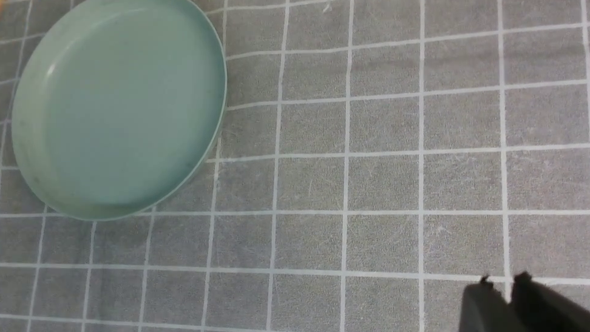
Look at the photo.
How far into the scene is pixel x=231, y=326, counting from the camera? 382mm
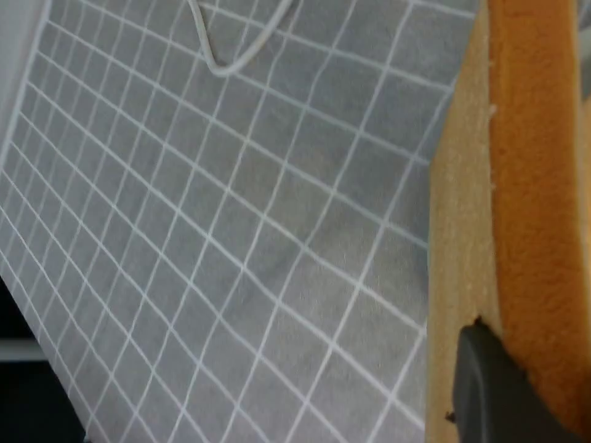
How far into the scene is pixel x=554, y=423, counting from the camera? 77mm
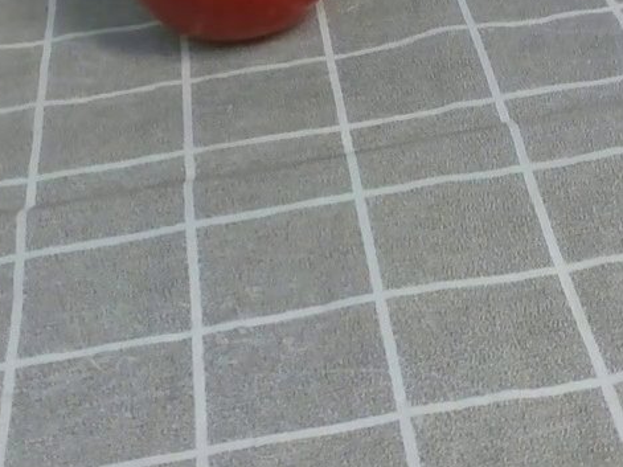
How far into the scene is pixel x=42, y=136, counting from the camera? 398mm
